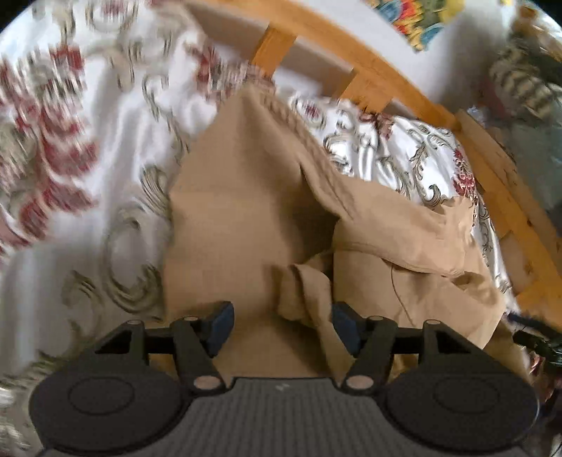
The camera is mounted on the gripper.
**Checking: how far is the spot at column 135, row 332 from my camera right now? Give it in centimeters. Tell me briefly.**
Close to 7.9 centimeters.

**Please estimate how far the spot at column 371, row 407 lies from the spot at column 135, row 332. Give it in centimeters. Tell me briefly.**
About 7.9 centimeters apart.

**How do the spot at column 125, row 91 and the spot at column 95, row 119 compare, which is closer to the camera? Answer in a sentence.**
The spot at column 95, row 119 is nearer the lens.

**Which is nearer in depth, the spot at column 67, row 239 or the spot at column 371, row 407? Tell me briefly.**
Going with the spot at column 371, row 407.

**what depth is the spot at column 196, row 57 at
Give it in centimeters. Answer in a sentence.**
Its depth is about 25.4 centimeters.

